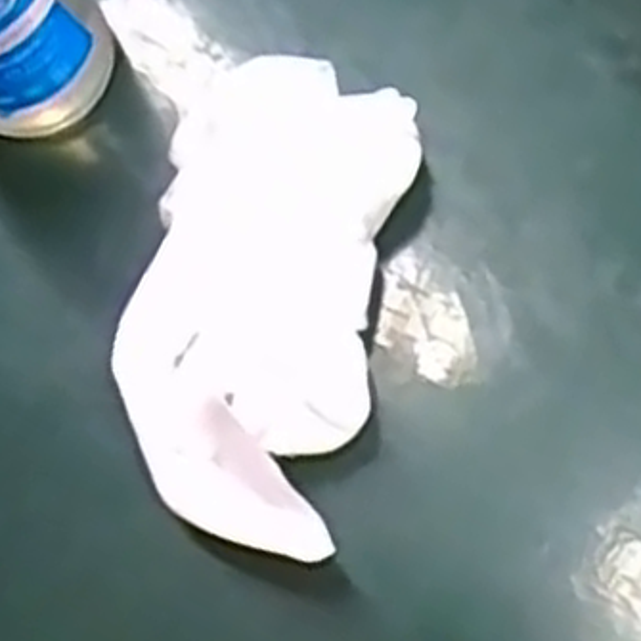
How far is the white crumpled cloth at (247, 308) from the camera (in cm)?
25.6
